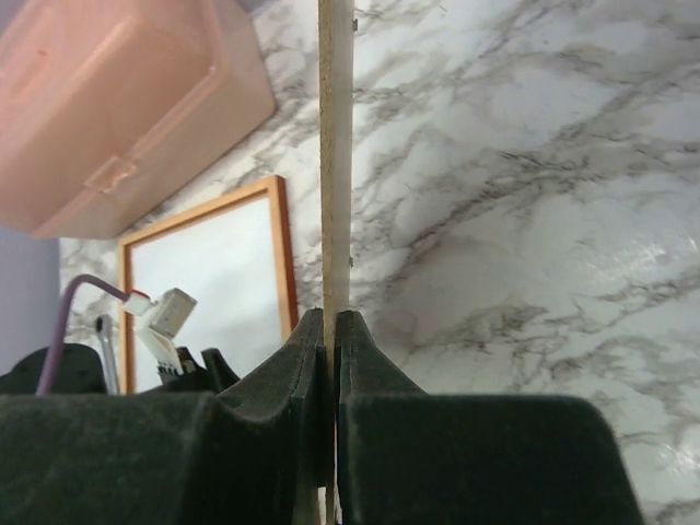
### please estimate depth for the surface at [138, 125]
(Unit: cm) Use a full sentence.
The distance from the camera to the surface at [138, 125] is 50 centimetres.

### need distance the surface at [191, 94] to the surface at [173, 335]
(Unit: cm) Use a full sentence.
The distance separating the surface at [191, 94] and the surface at [173, 335] is roughly 27 centimetres.

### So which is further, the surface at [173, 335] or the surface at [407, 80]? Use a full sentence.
Of the surface at [173, 335] and the surface at [407, 80], the more distant from the viewpoint is the surface at [407, 80].

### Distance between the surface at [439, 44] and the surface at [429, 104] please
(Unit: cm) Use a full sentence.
From the surface at [439, 44] to the surface at [429, 104] it is 7 centimetres.

